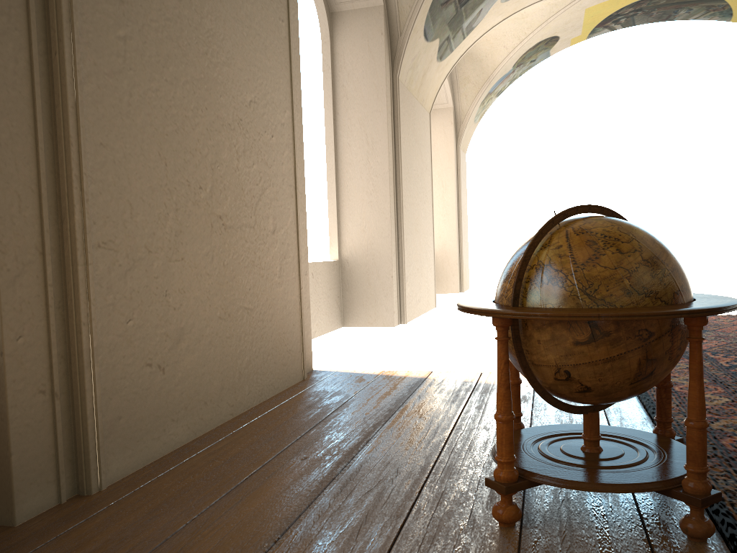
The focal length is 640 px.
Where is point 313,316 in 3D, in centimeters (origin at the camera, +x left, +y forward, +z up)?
(82, 953, -41)

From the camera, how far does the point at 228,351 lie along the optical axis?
493 cm

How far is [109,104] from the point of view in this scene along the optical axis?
3.63 metres

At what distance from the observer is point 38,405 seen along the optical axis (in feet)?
10.5

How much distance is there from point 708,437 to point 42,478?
151 inches

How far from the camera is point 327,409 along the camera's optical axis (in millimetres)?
5149

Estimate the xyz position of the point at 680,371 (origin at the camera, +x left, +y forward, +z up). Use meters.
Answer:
(-2.93, 6.00, -0.78)

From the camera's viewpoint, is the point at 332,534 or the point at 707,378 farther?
the point at 707,378

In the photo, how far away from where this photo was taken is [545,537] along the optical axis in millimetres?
2743

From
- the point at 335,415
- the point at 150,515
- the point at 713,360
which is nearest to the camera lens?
the point at 150,515

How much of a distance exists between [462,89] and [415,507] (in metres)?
16.2

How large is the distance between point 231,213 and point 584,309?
316cm

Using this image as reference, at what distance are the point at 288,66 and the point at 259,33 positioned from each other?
658 millimetres

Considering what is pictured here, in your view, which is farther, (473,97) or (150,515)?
(473,97)

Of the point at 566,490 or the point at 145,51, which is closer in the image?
the point at 566,490

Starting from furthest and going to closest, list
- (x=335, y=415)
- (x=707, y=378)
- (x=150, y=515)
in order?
(x=707, y=378) > (x=335, y=415) > (x=150, y=515)

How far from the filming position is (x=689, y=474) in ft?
8.71

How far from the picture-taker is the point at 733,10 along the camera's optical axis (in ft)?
55.4

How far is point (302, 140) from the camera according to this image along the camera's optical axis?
6.76 metres

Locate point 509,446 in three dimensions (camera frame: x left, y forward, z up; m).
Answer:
(-0.63, 2.84, -0.70)

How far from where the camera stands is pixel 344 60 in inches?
416

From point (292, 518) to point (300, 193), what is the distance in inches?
166

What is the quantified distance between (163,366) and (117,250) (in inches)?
33.1
